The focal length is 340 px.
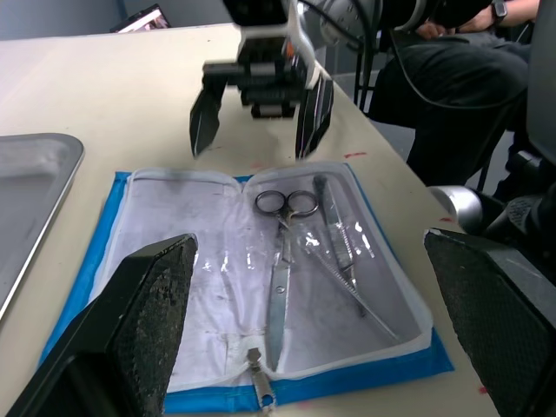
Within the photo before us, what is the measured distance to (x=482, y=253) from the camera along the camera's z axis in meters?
0.072

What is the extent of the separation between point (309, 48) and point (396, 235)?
15.1cm

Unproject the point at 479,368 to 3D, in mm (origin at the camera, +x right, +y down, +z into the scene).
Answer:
(45, 36, 75)

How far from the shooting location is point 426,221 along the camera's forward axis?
222mm

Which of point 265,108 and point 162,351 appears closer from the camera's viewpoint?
point 162,351

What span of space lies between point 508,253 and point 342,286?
119 millimetres

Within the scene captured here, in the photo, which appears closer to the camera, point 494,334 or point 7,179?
point 494,334

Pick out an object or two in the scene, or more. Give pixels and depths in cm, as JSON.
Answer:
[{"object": "scissors", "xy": [280, 265], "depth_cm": 19.7}]

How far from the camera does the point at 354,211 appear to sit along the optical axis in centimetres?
22.5

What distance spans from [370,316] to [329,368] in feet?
0.112

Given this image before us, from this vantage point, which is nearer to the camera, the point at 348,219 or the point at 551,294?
the point at 551,294

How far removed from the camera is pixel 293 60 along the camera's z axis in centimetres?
24.2

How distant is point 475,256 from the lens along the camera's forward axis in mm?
75

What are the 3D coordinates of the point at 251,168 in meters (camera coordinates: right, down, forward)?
(-0.022, -0.033, 0.282)

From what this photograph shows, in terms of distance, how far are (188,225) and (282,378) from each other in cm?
11.6

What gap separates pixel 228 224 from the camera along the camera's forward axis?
222 millimetres

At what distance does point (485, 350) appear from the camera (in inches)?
2.86

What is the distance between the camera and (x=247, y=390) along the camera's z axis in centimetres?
14.6
